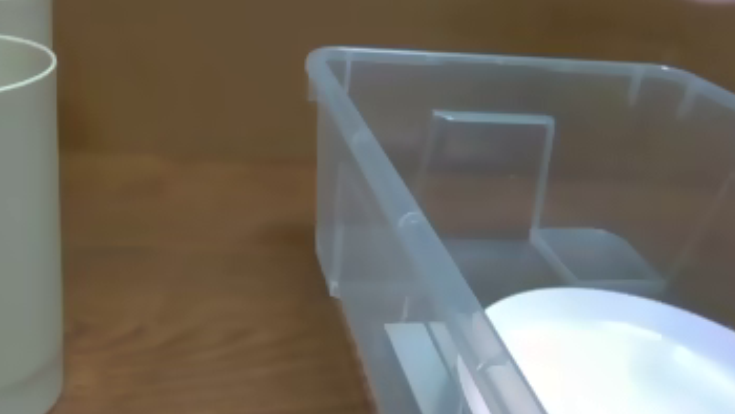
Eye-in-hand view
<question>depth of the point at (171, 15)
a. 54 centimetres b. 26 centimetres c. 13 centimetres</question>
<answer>a. 54 centimetres</answer>
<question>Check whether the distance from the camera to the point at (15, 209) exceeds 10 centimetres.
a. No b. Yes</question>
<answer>b. Yes</answer>
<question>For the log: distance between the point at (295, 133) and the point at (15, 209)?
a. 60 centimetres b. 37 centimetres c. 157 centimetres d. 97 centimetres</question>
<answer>b. 37 centimetres</answer>
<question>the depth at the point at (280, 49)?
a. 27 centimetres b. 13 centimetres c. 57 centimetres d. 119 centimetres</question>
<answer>c. 57 centimetres</answer>
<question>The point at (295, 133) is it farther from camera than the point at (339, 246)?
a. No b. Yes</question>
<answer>b. Yes</answer>
